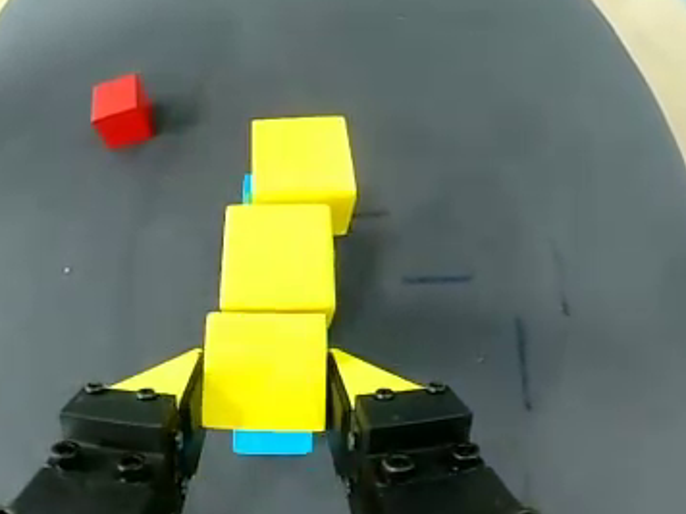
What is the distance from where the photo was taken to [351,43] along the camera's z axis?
10.18 inches

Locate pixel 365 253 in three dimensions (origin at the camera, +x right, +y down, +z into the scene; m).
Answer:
(0.011, -0.002, 0.203)

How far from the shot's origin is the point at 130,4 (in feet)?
0.880

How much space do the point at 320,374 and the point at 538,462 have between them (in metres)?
0.152

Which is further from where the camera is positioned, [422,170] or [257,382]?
[422,170]

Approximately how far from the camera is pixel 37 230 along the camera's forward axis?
19.1cm

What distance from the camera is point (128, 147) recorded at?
0.706 ft

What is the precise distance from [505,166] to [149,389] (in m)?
0.221

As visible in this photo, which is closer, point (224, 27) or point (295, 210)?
point (295, 210)

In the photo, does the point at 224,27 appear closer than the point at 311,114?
No

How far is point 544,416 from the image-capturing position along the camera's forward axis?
0.178 metres

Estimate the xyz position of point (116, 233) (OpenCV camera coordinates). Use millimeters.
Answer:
(-121, -10, 195)

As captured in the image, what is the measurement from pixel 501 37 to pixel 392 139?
0.153 meters

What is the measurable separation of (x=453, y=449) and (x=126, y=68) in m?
0.298

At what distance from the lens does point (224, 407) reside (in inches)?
3.41

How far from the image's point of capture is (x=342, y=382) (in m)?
0.094

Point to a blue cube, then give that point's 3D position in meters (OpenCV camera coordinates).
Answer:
(270,441), at (-0.025, 0.071, 0.141)

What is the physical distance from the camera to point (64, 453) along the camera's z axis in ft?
0.193
